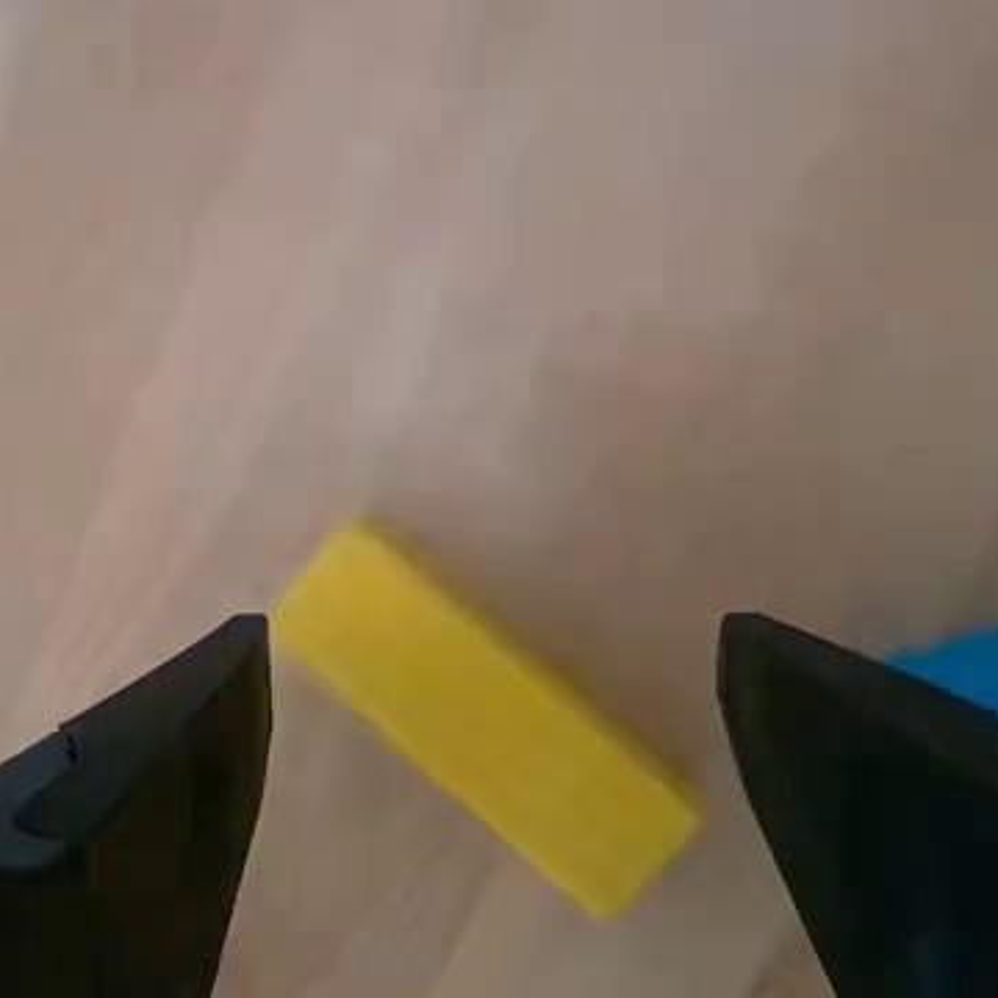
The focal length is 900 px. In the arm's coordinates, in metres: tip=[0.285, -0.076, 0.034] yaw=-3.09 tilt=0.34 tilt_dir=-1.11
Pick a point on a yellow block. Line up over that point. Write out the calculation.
Yellow block: at (480, 716)
Where the gripper would land: (497, 617)
Offset right in the image ≈ -0.002 m
Offset up in the image ≈ -0.015 m
Image right, in the arm's axes = (cos(yaw), sin(yaw)) = (cos(-3.09), sin(-3.09)) = (-0.999, -0.052)
Image up, in the arm's axes = (-sin(yaw), cos(yaw)) = (0.052, -0.999)
Move = offset right * image right + offset up * image up = -0.002 * (-0.999, -0.052) + (-0.015) * (0.052, -0.999) = (0.001, 0.015) m
Goal = tip + move = (0.285, -0.076) + (0.001, 0.015) = (0.286, -0.061) m
Length of the move = sqrt(0.001^2 + 0.015^2) = 0.015 m
Already lined up (within 0.02 m)? 0.015 < 0.02, so yes
